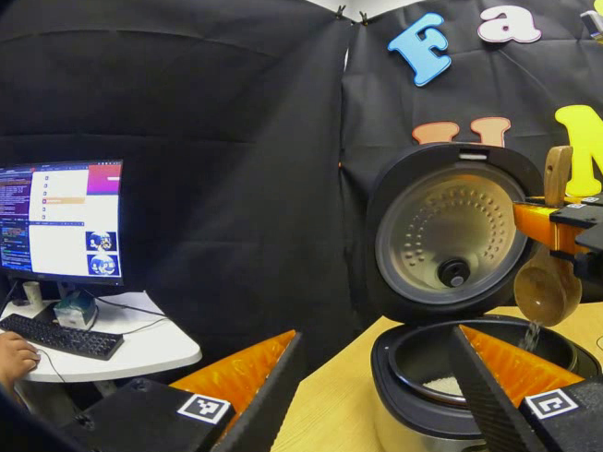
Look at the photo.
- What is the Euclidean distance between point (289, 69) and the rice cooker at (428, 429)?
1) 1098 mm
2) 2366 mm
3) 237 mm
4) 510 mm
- 1)
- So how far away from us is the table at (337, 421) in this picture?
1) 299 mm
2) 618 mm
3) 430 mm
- 1)
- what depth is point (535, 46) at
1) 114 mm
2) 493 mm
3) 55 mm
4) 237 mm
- 2)
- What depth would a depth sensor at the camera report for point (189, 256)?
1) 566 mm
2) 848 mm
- 2)
